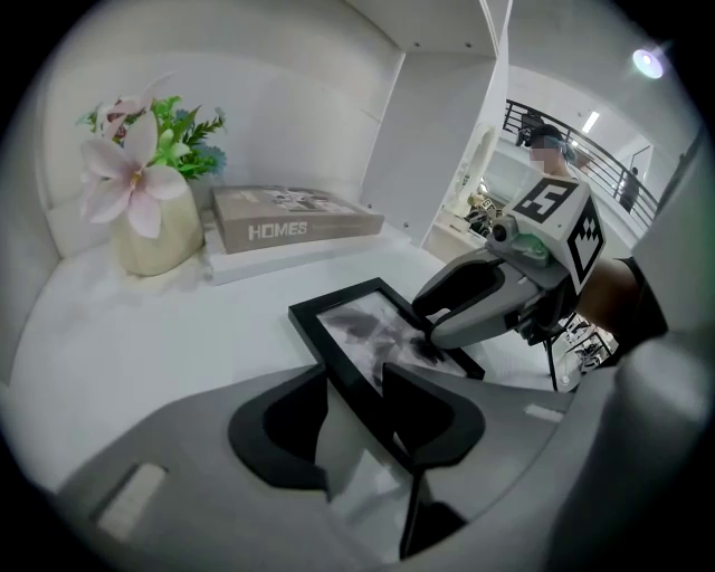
> Checking: how far is the grey book at (297,218) from my camera right now?
approx. 19.4 cm
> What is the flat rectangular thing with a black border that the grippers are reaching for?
A black picture frame
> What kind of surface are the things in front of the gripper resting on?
A smooth white shelf or tabletop
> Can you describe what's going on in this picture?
Two grippers are at a black-framed picture lying on a white surface, one in the foreground and another with black-and-white markers on the right. Behind the frame are a pot of pink flowers with greenery and a couple of stacked books or book-like boxes. A person in a dark cap is visible in the background near a railing.
